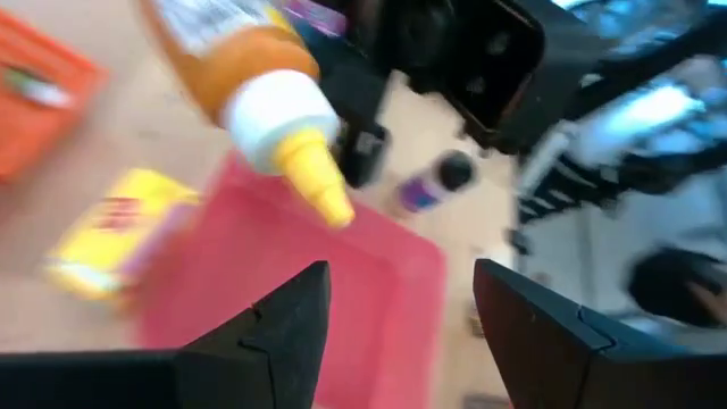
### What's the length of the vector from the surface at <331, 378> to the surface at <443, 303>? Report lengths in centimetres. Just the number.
18.1

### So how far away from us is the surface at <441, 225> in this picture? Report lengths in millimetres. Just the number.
522

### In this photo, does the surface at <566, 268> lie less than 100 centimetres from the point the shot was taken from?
no

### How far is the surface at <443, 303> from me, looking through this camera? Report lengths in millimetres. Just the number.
476

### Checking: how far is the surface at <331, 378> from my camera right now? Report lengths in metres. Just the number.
0.363

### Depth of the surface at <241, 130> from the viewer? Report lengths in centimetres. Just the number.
9.9

